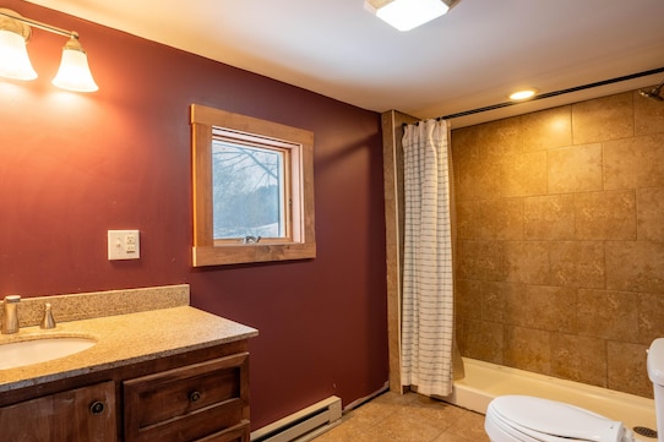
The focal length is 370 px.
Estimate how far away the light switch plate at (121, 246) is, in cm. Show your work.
Edges: (107, 245), (140, 245)
Real size ≈ 13.1 cm
Apparent size = 140 - 107 = 33 px
Depth = focal length · real size / apparent size = 370 · 13.1 / 33 = 146.9 cm
